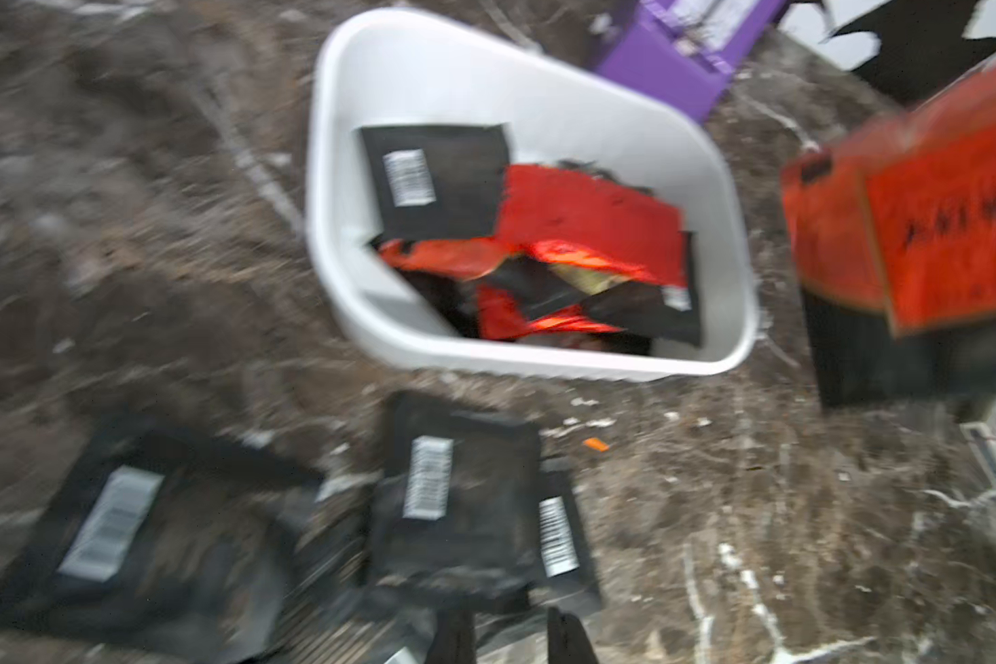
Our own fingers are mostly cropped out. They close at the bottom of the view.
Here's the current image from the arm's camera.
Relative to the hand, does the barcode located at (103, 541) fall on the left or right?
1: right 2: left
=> 2
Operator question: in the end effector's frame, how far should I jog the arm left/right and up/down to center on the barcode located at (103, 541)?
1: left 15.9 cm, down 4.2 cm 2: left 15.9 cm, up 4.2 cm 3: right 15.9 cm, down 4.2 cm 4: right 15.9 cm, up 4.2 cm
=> 1
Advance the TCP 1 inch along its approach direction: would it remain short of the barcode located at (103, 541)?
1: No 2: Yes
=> 2
